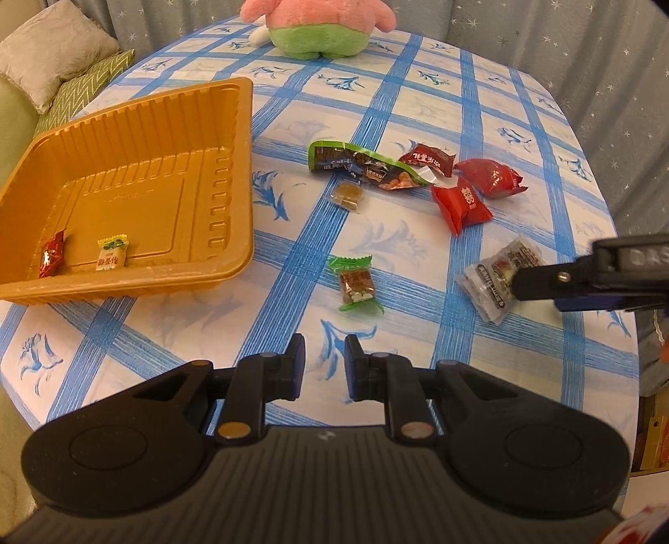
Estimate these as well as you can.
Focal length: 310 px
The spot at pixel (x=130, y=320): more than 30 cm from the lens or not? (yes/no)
no

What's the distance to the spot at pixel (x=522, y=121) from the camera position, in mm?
about 370 mm

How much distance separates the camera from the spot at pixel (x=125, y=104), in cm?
about 23.4 cm

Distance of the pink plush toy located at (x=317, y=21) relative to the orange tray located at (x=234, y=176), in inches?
about 13.0 in

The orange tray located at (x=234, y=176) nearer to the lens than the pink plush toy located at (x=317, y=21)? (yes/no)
yes

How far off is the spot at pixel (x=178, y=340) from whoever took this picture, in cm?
about 19.0 cm

